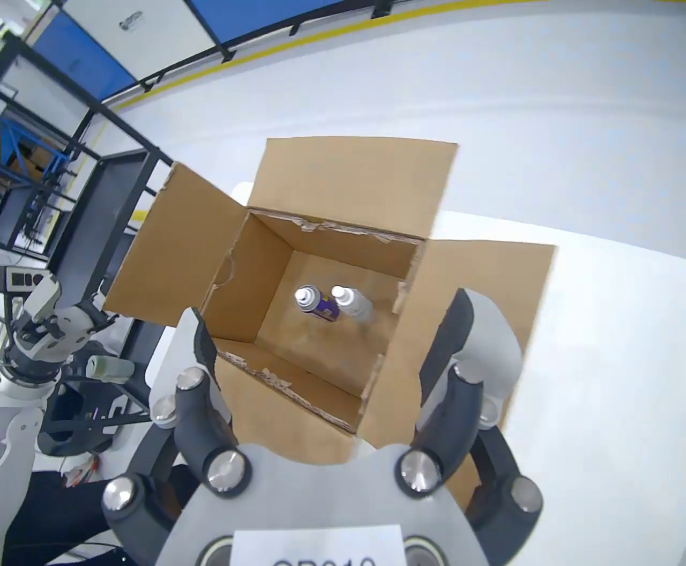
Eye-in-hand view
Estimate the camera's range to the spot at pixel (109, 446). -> about 121.9 cm
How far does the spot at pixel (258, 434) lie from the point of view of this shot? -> about 30.2 cm
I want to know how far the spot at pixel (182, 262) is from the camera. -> about 39.7 cm
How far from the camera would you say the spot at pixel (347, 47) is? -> about 172.9 cm
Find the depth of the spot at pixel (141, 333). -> about 89.3 cm
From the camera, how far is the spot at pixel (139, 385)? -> about 83.0 cm
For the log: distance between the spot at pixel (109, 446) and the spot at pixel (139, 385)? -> about 79.0 cm
